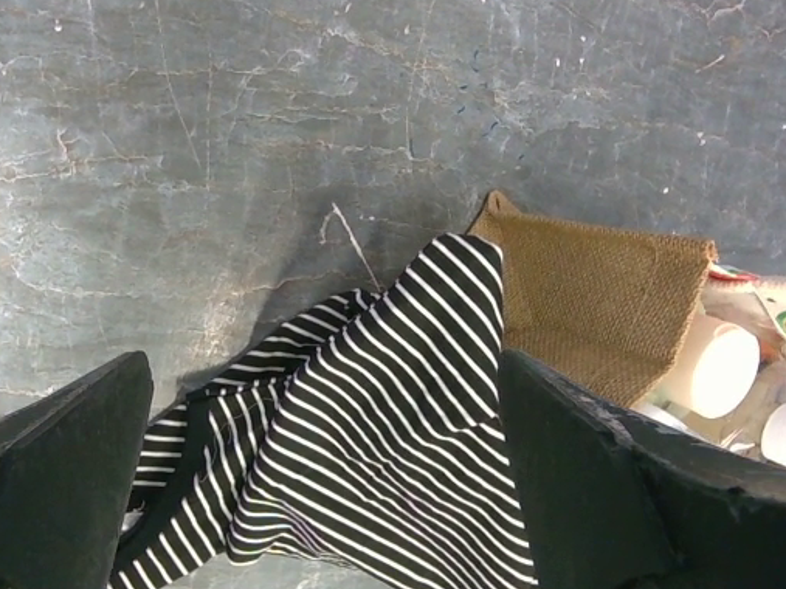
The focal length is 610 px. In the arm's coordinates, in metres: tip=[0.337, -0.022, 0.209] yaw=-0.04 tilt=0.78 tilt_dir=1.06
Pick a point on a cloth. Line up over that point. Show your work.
Cloth: at (346, 445)
Spot straight below the gripper: (172, 253)
Offset right in the image ≈ 0.077 m
Offset up in the image ≈ -0.103 m
Image right, in the arm's axes = (cos(yaw), sin(yaw)) = (cos(-0.04), sin(-0.04)) = (0.999, -0.040)
Image up, in the arm's axes = (-sin(yaw), cos(yaw)) = (0.040, 0.999)
Move = offset right × image right + offset up × image up = 0.077 × (0.999, -0.040) + (-0.103) × (0.040, 0.999) = (0.073, -0.106) m
Goal = tip + move = (0.337, -0.022) + (0.073, -0.106) = (0.410, -0.128) m
Distance to move = √(0.073² + (-0.106)²) = 0.129 m
Lined up before the move (within 0.02 m)? 0.129 ≥ 0.02, so no
